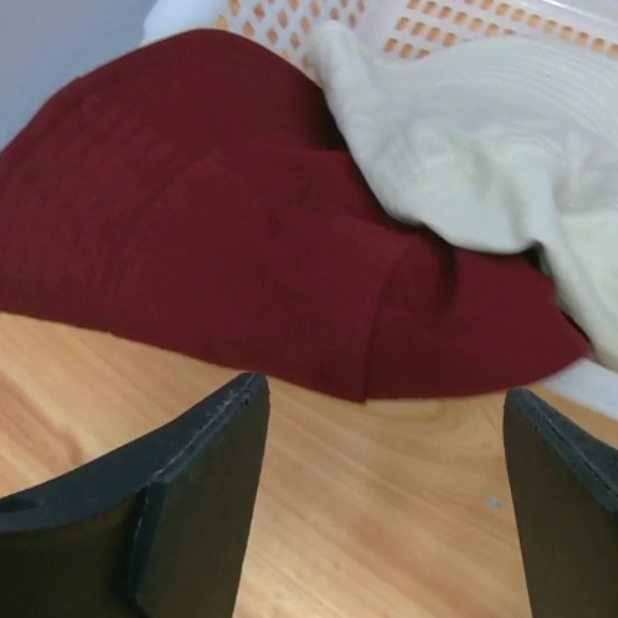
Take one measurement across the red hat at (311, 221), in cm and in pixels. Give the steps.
Real size ≈ 17.9 cm
Opposite edges: (6, 147), (550, 279)
Apparent size = √((550 − 6)² + (279 − 147)²) = 560 px
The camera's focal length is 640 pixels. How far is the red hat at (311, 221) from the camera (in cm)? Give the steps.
Distance = focal length × real size / apparent size = 640 × 17.9 / 560 = 20.5 cm
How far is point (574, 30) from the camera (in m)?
0.354
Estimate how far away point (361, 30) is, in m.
0.349
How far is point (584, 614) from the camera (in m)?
0.086
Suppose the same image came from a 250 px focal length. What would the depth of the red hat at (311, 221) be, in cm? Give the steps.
Distance = focal length × real size / apparent size = 250 × 17.9 / 560 = 8.0 cm
